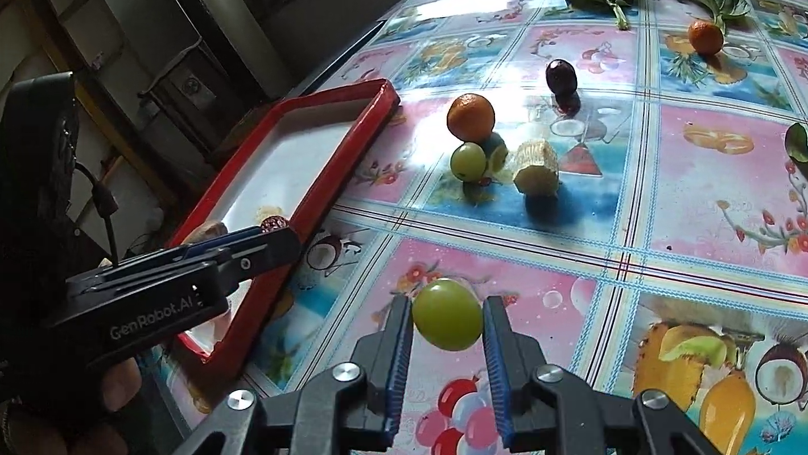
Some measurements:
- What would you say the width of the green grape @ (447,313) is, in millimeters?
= 25
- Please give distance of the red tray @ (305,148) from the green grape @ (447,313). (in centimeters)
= 30.9
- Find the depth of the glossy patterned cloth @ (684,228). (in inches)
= 6.1
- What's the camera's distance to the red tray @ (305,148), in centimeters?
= 35.5
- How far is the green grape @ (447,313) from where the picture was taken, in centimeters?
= 10.9
